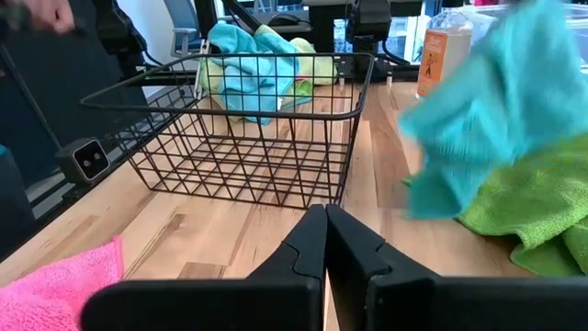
Imagine someone sliding the pink towel located at (43,299) over to the blue towel located at (507,106). Right or left, in the image? Answer in JSON.
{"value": "right"}

What vertical direction in the picture is the pink towel located at (43,299) from the lime green towel located at (529,203), up or down? Answer in JSON.
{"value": "down"}

Would the lime green towel located at (529,203) need to move right or left in this photo to end up aligned with the gripper? Answer in JSON.
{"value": "left"}

In the image, to move the pink towel located at (43,299) to the blue towel located at (507,106), is the direction down or up? Answer in JSON.
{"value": "up"}

